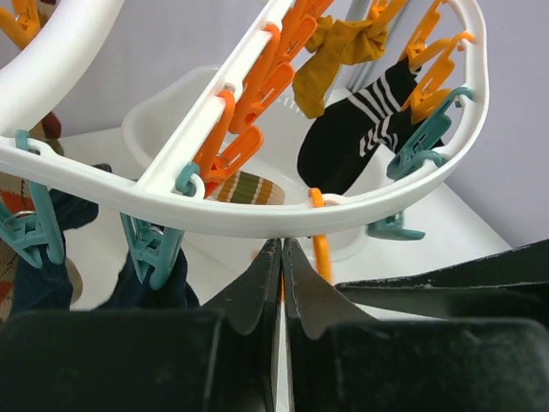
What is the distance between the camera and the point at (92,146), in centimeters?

61.0 cm

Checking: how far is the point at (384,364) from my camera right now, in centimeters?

3.1 cm

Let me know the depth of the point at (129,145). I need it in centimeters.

44.5 cm

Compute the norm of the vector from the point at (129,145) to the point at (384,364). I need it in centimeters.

46.0 cm

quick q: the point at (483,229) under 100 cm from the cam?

Yep

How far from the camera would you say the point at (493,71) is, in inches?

28.3 in

